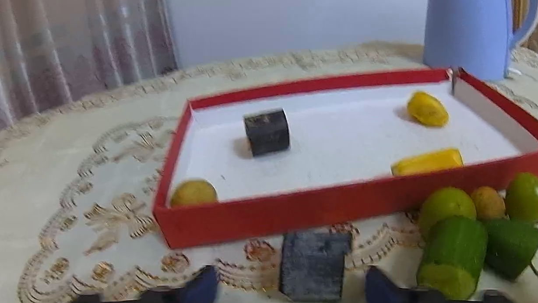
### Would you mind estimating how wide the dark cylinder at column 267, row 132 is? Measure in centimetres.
Looks like 3.4 centimetres.

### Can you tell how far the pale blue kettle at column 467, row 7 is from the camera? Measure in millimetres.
That's 387 millimetres.

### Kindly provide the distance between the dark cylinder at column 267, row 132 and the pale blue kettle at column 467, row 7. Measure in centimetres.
approx 39.1 centimetres

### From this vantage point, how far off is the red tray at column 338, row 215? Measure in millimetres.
200 millimetres, roughly.

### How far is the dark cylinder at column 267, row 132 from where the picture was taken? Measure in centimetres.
Its depth is about 25.9 centimetres.

